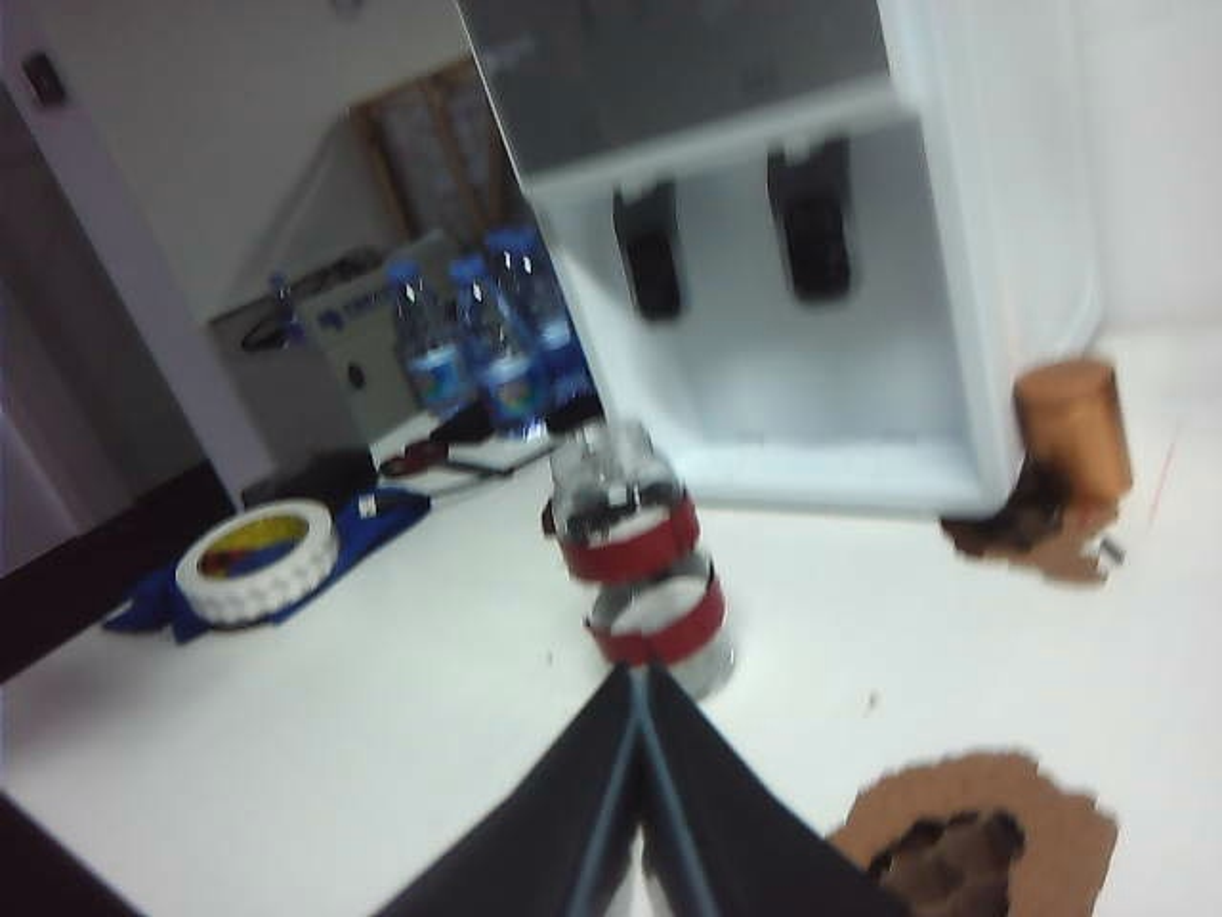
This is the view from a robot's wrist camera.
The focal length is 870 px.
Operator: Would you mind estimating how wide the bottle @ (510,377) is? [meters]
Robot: 0.060
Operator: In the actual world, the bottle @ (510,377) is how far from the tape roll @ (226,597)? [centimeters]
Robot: 29.2
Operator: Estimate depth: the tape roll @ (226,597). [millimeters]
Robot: 615
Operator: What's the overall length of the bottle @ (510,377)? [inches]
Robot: 6.5
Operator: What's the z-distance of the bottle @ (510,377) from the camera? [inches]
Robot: 30.3
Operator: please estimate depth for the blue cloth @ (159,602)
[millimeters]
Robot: 718
